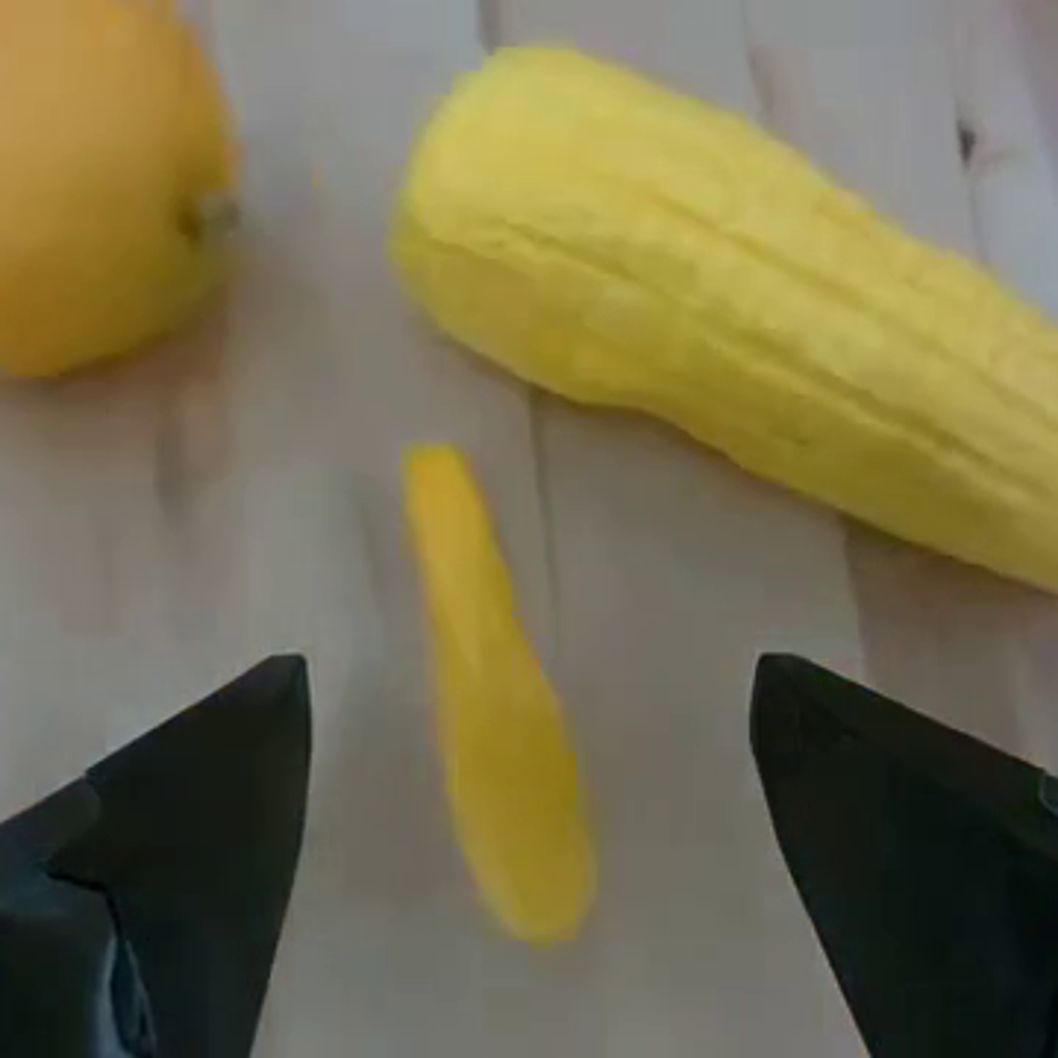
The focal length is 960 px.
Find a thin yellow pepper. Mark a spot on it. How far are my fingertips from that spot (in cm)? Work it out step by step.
Where the fingertips would meet: pixel (532, 705), depth ≈ 11.0 cm
Thin yellow pepper: pixel (498, 697), depth ≈ 12.1 cm
Ahead = object depth − fingertip depth = 12.1 − 11.0 = 1.1 cm
Right of the fingertips ≈ -0.3 cm
Down from the fingertips ≈ 0.1 cm
Straight-line distance = √(ahead² + right² + down²) = √(1.1² + (-0.3)² + 0.1²) = 1.1 cm
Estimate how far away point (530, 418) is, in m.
0.141
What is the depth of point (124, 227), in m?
0.108
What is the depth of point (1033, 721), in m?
0.135
